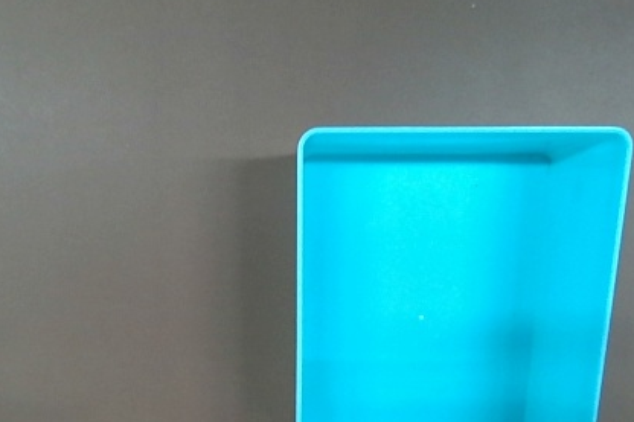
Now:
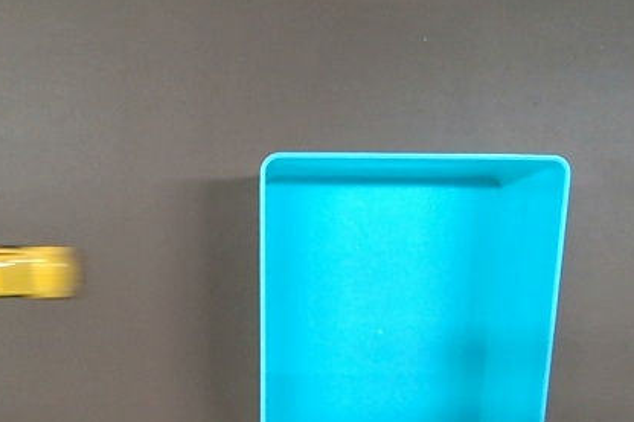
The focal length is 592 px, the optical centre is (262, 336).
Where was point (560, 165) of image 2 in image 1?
[621, 137]
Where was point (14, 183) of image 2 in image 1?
[44, 164]
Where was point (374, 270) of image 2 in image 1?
[415, 252]
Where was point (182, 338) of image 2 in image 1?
[215, 324]
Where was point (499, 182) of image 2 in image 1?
[550, 158]
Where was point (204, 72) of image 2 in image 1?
[239, 45]
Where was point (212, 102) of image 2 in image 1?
[246, 77]
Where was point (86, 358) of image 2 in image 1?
[117, 344]
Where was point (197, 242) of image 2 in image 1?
[230, 224]
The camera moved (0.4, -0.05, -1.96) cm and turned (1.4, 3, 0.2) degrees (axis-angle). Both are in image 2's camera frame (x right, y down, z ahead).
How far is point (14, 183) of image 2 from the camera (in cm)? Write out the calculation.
Same point in image 1: (44, 164)
Lens distortion: small
Corrected for the turn = (44, 164) rotated by (-1.4, -3, -0.2) degrees = (9, 177)
Shift in y = 177 − 183 = -6 px, too small to triangulate
Depth by eye ≈ 53.3 cm
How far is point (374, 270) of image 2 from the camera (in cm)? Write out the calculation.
Same point in image 1: (415, 252)
Lens distortion: small
Corrected for the turn = (415, 252) rotated by (-1.4, -3, -0.2) degrees = (382, 267)
Shift in x = 382 − 374 = 8 px, too small to triangulate
Depth by eye ≈ 56.7 cm
